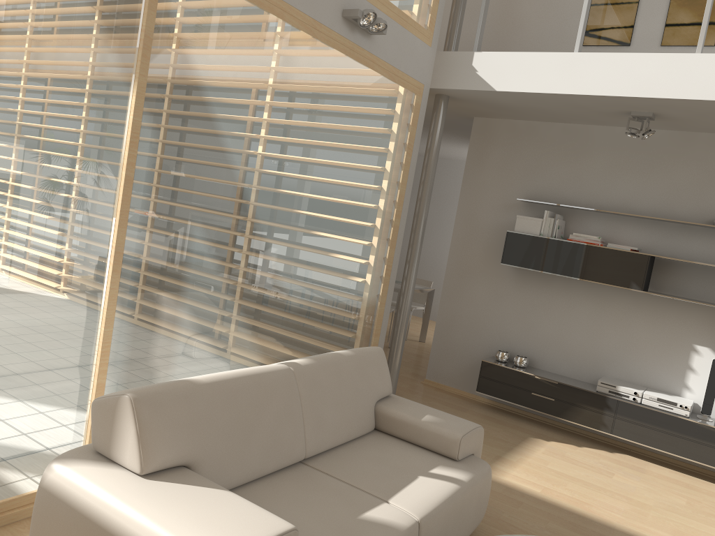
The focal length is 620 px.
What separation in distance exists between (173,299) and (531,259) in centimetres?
333

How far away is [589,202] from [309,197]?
109 inches

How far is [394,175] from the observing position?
4914 mm

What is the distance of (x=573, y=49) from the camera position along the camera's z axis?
5566 millimetres

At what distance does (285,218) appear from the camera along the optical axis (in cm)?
389

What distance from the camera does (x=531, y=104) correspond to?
5.06 m

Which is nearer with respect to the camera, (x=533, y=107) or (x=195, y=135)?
(x=195, y=135)

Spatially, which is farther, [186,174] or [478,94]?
[478,94]

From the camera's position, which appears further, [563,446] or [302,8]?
[563,446]

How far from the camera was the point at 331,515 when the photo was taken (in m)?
2.40

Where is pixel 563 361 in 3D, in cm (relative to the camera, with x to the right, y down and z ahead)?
(185, 85, 558)

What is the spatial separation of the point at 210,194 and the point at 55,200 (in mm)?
857

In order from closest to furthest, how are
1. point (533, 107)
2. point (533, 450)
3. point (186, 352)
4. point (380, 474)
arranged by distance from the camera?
point (380, 474)
point (186, 352)
point (533, 450)
point (533, 107)

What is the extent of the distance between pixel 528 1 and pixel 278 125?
134 inches

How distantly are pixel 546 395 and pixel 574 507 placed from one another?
5.04 feet

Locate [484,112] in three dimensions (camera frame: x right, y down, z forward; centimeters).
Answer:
(118, -144, 576)

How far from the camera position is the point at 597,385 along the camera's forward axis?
518cm

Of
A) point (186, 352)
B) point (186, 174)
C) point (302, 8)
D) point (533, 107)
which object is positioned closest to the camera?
point (186, 174)

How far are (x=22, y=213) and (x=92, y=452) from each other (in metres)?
1.02

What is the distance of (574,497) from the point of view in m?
4.05

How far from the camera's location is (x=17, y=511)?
8.98ft

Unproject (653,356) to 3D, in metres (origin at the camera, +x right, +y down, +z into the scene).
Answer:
(2.48, 0.75, 5.18)

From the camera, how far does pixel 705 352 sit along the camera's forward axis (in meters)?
4.98
